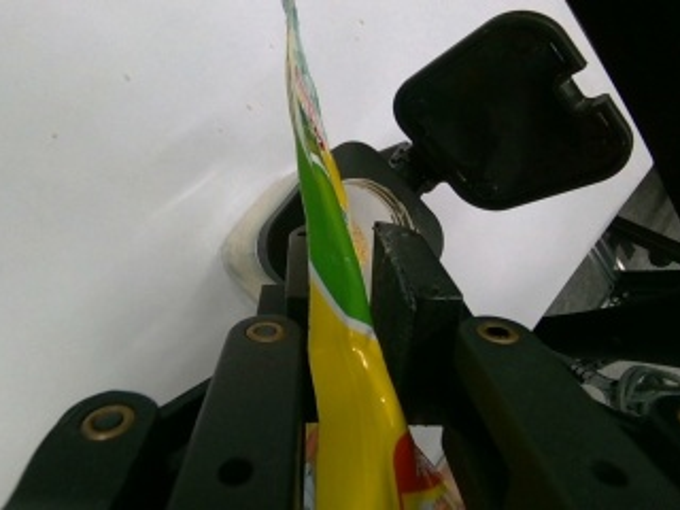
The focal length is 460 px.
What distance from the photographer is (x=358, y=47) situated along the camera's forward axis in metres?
0.30

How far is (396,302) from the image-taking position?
9.0 cm

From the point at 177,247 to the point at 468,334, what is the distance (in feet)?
0.66

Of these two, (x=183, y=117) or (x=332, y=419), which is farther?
(x=183, y=117)

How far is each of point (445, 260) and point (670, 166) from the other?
4.186 feet

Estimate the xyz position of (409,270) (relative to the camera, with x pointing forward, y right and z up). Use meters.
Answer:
(0.091, 0.013, -0.003)

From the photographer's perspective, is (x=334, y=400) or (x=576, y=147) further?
(x=576, y=147)

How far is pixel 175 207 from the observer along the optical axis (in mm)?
245

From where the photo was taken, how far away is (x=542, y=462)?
2.08 inches

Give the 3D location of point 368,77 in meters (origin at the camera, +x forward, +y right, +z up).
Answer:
(0.306, 0.018, 0.117)

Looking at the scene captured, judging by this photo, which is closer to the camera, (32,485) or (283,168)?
(32,485)

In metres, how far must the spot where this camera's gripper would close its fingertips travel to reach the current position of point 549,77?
0.11

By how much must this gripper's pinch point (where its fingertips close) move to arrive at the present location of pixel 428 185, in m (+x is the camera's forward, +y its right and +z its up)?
(0.110, 0.040, 0.035)

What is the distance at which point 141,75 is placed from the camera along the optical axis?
0.784 feet

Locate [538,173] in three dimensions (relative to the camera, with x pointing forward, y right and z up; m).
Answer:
(0.189, 0.079, 0.033)

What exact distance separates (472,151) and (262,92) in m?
0.14

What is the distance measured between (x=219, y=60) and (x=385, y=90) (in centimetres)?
11.2

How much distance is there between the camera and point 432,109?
193mm

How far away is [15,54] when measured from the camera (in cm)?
21.2

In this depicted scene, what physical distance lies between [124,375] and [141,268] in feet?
0.18

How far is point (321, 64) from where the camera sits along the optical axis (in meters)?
0.29

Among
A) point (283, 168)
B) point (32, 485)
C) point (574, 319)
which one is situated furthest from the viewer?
point (574, 319)

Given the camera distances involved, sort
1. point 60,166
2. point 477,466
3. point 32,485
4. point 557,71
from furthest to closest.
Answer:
1. point 60,166
2. point 557,71
3. point 477,466
4. point 32,485

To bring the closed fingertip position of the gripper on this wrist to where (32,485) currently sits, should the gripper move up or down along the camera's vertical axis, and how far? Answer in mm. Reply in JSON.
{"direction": "down", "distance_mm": 24}

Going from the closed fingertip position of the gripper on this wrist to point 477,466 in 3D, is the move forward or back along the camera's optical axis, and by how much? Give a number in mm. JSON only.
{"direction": "back", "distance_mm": 40}

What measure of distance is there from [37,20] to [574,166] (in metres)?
0.26

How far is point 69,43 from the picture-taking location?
0.22 m
